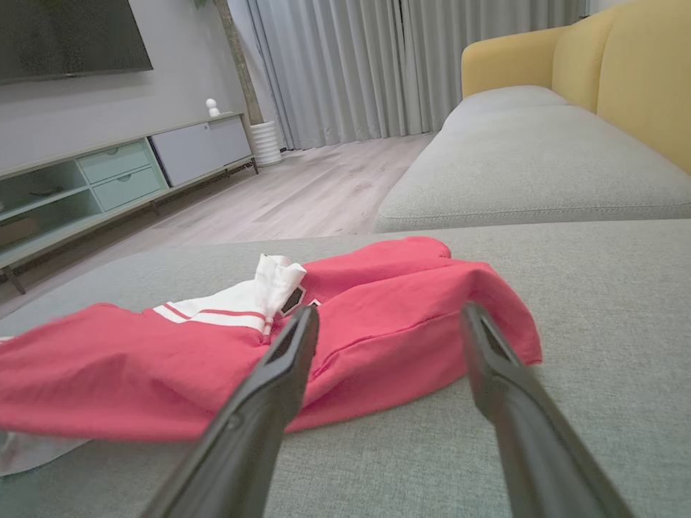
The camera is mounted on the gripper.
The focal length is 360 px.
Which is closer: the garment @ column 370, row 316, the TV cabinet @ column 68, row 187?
The nearer one is the garment.
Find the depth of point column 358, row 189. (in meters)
Somewhere near 2.10 meters.
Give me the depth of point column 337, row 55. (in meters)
Point column 337, row 55 sits about 3.57 meters away.
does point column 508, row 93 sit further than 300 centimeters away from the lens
No.
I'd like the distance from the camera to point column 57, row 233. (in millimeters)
Roughly 1900 millimeters.
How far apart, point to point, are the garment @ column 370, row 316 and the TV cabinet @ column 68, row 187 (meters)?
I get 2.31 meters.
